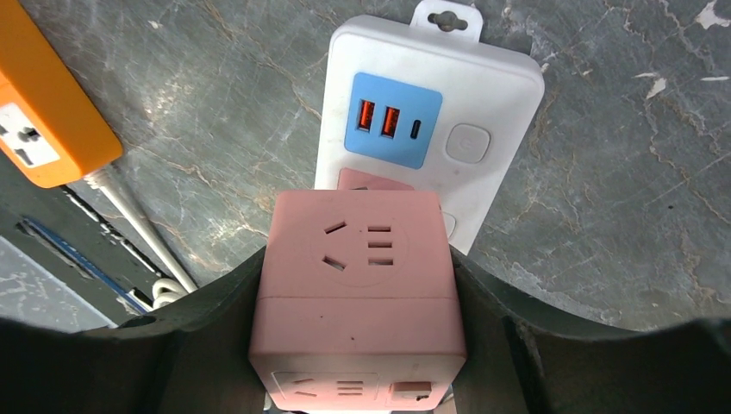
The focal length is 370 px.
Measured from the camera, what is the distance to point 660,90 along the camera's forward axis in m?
0.143

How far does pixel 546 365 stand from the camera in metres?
0.061

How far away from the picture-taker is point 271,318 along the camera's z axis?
100mm

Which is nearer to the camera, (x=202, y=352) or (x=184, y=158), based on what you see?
(x=202, y=352)

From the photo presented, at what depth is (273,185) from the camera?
219 millimetres

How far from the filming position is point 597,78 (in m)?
0.146

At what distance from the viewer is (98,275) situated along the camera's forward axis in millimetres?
323

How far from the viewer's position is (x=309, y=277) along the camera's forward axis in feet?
0.357

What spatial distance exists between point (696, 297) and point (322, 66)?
22.1cm

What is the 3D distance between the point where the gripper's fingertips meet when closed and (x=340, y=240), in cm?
3.3

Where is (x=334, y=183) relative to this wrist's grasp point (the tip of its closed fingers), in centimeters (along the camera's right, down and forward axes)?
(-1.2, -2.8, 2.0)

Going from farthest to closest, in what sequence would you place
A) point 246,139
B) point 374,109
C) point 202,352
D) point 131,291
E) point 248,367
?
point 131,291
point 246,139
point 374,109
point 248,367
point 202,352

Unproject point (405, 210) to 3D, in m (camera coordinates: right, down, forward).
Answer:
(0.014, 0.001, 0.127)

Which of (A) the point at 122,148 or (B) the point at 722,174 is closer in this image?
(B) the point at 722,174

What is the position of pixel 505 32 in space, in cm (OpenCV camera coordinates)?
(5.5, -6.9, 14.5)

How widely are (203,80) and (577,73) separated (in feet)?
0.566

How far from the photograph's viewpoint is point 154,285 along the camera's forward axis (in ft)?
0.995

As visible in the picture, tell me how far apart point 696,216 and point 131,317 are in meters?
0.424

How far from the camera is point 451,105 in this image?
0.446 ft

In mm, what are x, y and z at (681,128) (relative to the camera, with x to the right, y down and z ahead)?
(127, -32, 148)

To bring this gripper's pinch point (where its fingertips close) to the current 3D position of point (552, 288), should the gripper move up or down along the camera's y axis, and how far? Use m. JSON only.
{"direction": "down", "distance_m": 0.029}

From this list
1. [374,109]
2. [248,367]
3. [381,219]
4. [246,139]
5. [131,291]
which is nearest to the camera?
[248,367]

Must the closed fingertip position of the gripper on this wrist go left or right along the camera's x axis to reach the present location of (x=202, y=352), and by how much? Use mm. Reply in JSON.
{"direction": "left", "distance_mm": 30}

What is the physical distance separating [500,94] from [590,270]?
0.406 ft

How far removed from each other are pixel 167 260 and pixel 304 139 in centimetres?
16.1

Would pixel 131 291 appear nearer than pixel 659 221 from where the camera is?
No
